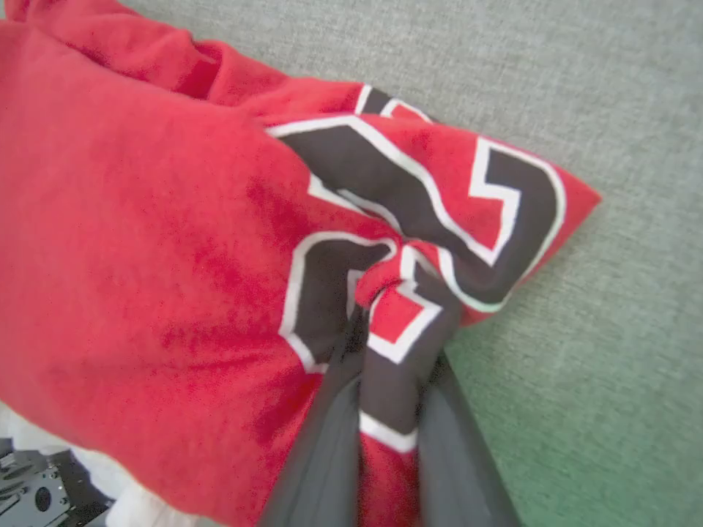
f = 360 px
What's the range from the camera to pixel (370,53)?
It's roughly 0.11 meters from the lens.

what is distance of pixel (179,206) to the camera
Its depth is about 0.09 meters.

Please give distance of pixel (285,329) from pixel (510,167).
Roughly 0.07 meters in a straight line.

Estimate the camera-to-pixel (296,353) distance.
0.09 meters, roughly.

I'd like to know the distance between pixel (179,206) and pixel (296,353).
Around 0.05 meters.

